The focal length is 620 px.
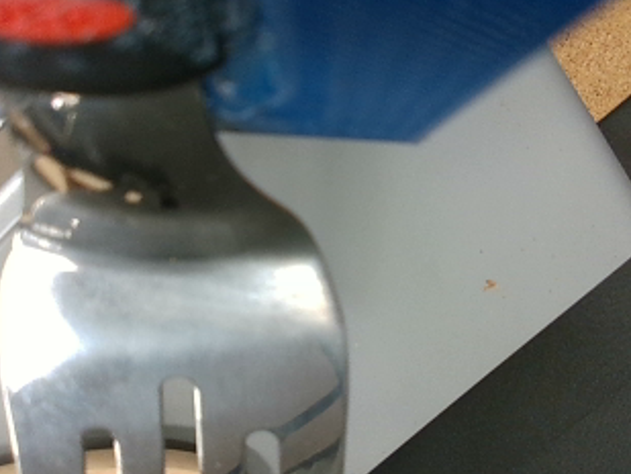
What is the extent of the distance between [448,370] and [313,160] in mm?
112

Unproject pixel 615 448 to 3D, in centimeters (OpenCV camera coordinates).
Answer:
(17.6, 12.4, 36.7)

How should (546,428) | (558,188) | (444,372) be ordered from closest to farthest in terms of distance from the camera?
1. (558,188)
2. (444,372)
3. (546,428)

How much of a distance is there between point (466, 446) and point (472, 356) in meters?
0.19

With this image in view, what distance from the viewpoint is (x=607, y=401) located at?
380mm

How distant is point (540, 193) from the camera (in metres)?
0.21

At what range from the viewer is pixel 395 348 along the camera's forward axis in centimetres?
23.5

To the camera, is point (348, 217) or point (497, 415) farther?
point (497, 415)

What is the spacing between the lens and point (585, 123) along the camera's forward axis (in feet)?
0.66

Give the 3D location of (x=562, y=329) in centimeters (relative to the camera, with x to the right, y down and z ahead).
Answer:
(16.3, 6.1, 41.3)

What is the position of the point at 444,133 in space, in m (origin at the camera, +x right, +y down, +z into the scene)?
(0.040, -0.032, 0.192)

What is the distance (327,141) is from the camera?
0.603 ft

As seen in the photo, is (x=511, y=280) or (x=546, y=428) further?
(x=546, y=428)

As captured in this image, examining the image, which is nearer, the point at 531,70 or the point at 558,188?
the point at 531,70

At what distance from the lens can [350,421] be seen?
9.77 inches

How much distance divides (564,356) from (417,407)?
0.19 m

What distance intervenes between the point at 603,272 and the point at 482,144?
0.281ft

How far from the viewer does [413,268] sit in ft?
0.71

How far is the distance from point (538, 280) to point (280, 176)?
11.1cm

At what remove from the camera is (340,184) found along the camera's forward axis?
0.631 ft

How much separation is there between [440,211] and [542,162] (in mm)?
37

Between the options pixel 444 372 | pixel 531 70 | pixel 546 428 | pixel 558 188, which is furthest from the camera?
pixel 546 428

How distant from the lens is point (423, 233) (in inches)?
8.27
